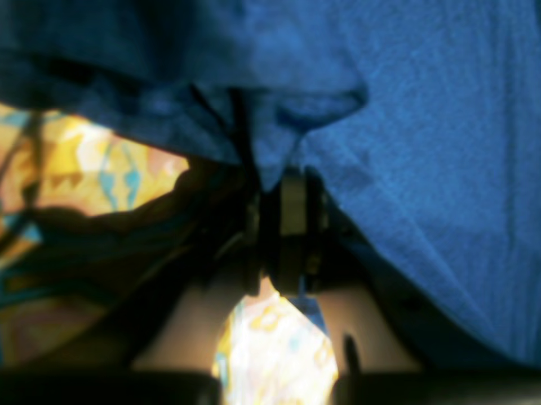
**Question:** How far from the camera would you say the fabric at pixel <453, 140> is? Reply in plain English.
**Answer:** Approximately 21 cm.

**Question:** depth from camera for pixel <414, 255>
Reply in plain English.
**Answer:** About 20 cm.

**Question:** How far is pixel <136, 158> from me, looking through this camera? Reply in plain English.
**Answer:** 11 cm or so.

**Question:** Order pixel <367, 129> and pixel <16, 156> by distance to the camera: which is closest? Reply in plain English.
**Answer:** Should be pixel <16, 156>.

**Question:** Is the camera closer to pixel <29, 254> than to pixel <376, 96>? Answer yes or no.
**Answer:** Yes

